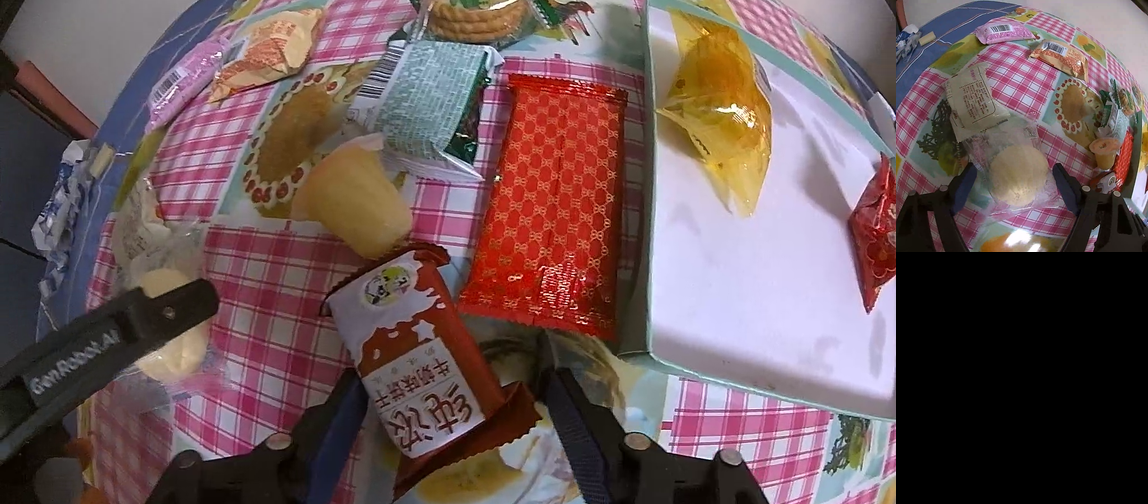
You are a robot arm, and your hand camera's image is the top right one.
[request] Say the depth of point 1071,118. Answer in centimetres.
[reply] 15.9 centimetres
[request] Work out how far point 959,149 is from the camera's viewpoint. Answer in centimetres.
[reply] 11.6 centimetres
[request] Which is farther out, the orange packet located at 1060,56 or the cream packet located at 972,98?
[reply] the orange packet
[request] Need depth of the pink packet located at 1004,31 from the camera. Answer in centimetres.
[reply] 15.1 centimetres
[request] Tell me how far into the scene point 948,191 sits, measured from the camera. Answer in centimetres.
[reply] 6.0 centimetres
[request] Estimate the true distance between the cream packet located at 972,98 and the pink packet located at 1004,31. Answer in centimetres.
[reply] 13.5 centimetres
